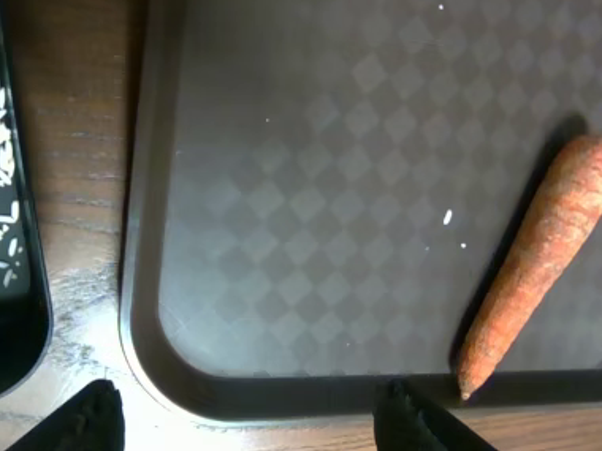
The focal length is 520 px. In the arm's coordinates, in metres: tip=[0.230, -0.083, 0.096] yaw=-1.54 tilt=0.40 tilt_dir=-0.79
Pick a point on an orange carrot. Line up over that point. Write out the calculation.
Orange carrot: pixel (577, 189)
Going straight down, the gripper lands at: (159, 262)
Offset right in the picture ≈ 0.169 m
Offset up in the picture ≈ 0.027 m
Picture right, in the arm's axes = (cos(yaw), sin(yaw)) = (cos(-1.54), sin(-1.54)) = (0.031, -1.000)
Picture up, in the arm's axes = (-sin(yaw), cos(yaw)) = (1.000, 0.031)
Move = offset right × picture right + offset up × picture up = 0.169 × (0.031, -1.000) + 0.027 × (1.000, 0.031) = (0.032, -0.168) m
Goal = tip + move = (0.230, -0.083) + (0.032, -0.168) = (0.262, -0.251) m
Distance to move = √(0.032² + (-0.168)²) = 0.171 m
Lined up already (within 0.02 m)? 0.171 ≥ 0.02, so no
